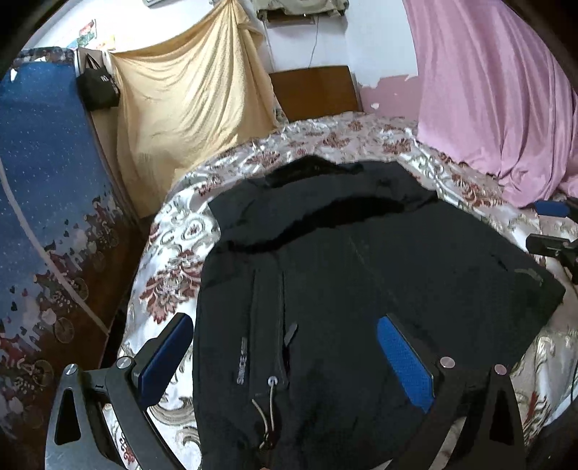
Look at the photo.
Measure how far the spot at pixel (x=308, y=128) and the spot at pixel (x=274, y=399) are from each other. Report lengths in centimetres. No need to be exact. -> 159
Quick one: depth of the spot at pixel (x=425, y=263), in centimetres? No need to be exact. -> 27
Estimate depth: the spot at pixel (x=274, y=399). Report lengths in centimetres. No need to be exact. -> 15
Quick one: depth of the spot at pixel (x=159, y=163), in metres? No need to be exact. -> 1.08
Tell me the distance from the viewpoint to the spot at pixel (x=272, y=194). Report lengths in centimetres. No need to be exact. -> 45
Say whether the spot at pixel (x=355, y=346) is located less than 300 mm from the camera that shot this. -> Yes.
